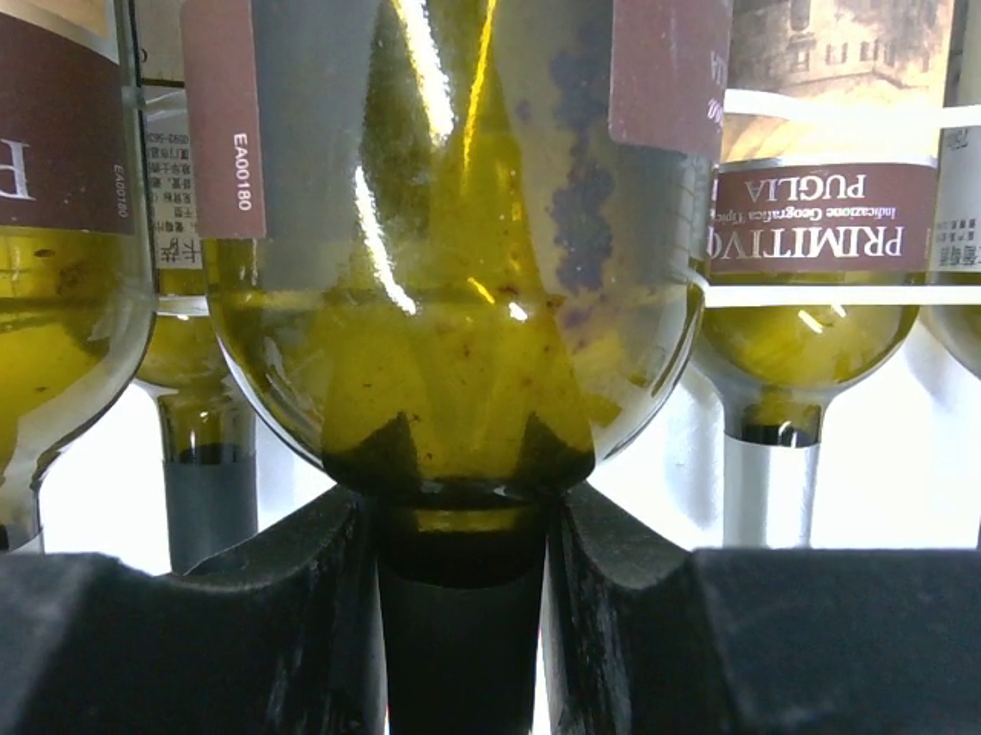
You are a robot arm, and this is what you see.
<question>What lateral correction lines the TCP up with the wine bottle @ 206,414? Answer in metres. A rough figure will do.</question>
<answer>left 0.08 metres</answer>
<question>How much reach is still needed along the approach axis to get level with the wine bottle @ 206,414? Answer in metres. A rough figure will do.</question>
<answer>~0.03 metres</answer>
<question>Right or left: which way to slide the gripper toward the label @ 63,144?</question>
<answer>left</answer>
